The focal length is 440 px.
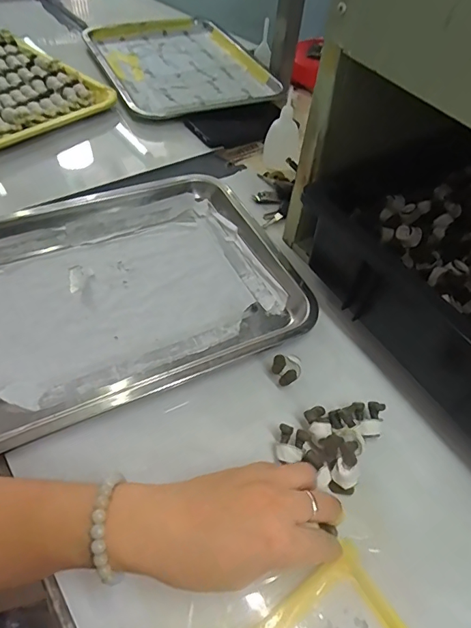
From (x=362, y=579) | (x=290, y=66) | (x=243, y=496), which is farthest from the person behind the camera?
(x=290, y=66)

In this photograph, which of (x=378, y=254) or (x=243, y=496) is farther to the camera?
(x=378, y=254)

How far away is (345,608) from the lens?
0.284 m

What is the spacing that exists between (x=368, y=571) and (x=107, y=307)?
30.9 cm

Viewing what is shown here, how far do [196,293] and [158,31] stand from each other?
0.682m

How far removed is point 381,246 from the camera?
424 millimetres

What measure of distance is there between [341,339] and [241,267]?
0.437 ft

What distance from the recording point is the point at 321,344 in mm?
408

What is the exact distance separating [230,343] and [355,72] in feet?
0.826

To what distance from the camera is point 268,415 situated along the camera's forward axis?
1.213 ft

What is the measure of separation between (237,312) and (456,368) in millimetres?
211

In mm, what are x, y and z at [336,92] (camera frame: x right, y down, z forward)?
(83, -183, 362)

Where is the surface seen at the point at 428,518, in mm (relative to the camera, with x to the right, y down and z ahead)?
(147, 156, 333)

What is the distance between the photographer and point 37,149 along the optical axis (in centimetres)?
59.6

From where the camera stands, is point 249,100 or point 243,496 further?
point 249,100

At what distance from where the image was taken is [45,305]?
1.387 ft

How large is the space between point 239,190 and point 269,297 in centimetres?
17.4

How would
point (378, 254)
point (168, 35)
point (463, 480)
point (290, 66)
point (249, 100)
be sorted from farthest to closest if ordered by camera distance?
point (168, 35) → point (290, 66) → point (249, 100) → point (378, 254) → point (463, 480)

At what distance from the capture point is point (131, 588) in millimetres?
283

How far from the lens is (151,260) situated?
47.2cm

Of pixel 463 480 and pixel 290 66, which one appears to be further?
pixel 290 66

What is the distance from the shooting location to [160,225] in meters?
0.508

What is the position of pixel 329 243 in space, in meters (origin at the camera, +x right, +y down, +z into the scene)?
(0.093, -0.070, 0.433)
